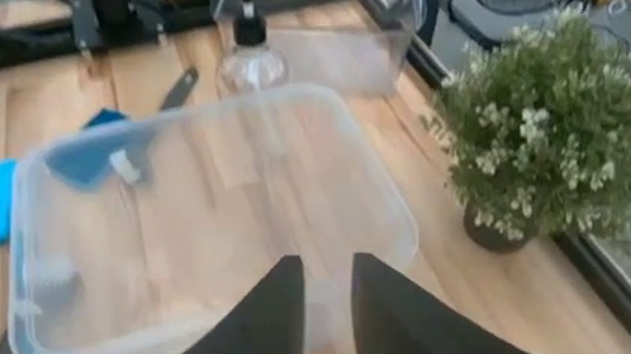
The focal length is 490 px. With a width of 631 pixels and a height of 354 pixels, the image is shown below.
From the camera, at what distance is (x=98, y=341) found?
40.7 centimetres

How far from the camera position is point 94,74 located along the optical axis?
642 millimetres

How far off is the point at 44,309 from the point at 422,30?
635 millimetres

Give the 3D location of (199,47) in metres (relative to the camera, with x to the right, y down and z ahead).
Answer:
(-0.166, -0.184, 0.688)

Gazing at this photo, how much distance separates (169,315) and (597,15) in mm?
2477

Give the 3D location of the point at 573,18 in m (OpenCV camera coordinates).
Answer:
(0.183, -0.113, 0.361)

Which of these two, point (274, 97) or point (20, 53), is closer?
point (274, 97)

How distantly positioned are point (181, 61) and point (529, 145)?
0.486 metres

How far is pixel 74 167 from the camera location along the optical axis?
1.239 ft

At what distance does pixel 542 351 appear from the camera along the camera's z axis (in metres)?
0.421

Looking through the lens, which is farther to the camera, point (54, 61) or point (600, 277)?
point (54, 61)

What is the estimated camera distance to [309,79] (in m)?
0.634

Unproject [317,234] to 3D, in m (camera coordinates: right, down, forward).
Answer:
(0.001, 0.058, 0.490)

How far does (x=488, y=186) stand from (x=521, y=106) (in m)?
0.061

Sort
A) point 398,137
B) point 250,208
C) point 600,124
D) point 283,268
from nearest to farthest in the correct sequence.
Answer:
point 283,268, point 600,124, point 250,208, point 398,137

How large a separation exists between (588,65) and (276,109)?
0.229 m

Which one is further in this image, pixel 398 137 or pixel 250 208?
pixel 398 137

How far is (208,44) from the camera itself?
691 millimetres

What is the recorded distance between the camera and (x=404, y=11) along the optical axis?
671 millimetres

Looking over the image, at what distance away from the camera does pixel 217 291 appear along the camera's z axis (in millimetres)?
444

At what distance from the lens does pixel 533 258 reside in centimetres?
48.3

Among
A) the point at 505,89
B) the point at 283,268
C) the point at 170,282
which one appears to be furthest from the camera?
the point at 170,282

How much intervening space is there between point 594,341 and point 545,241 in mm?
102
